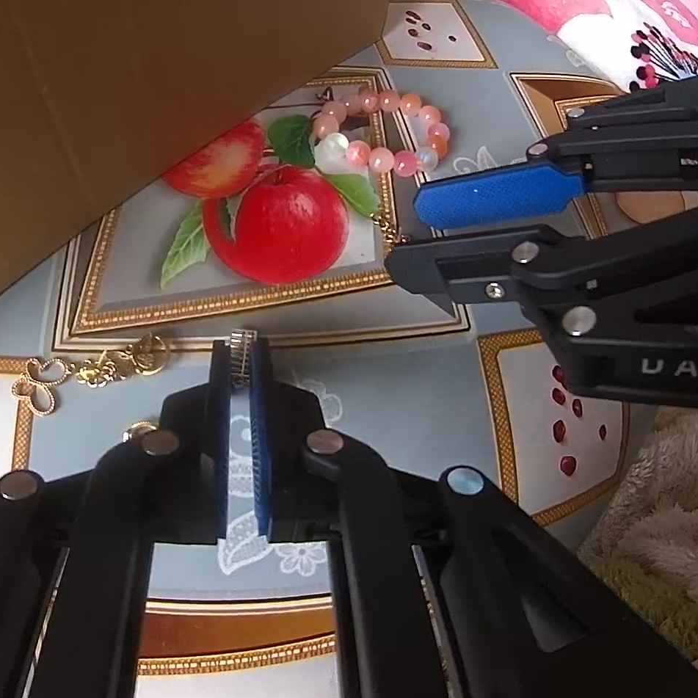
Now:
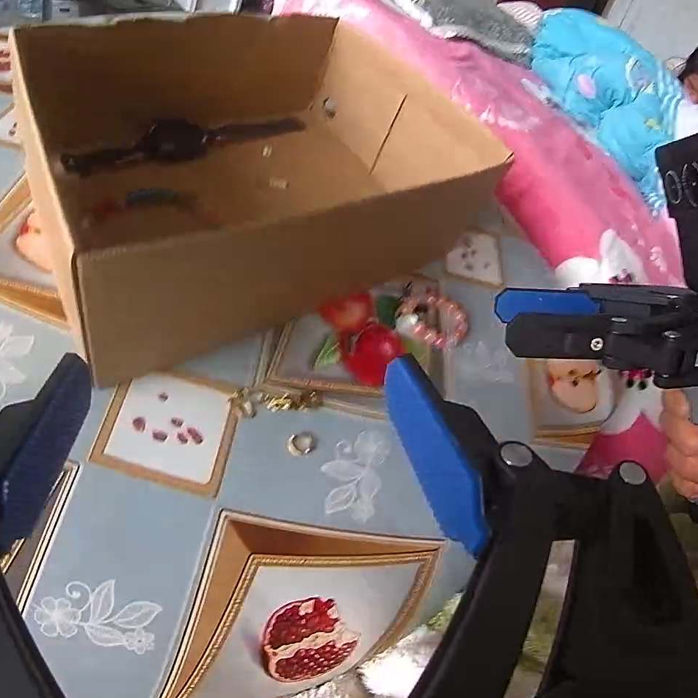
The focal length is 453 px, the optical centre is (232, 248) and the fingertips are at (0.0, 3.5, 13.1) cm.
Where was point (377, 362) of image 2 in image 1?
[285, 237]
